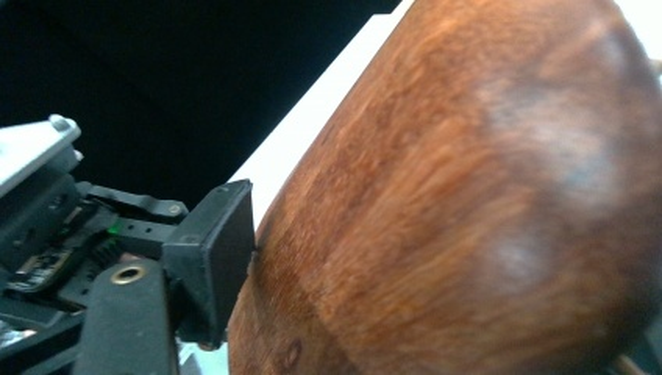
is the point at (97, 113) behind the point at (217, 353) depth-wise
A: Yes B: No
-> A
is the point at (300, 107) behind the point at (102, 75) depth-wise
A: No B: Yes
-> A
is the point at (131, 217) behind the point at (345, 85) depth-wise
A: Yes B: No
-> B
How far does the camera sit from the point at (209, 16)?
A: 19 in B: 27 in C: 40 in D: 13 in
-> C
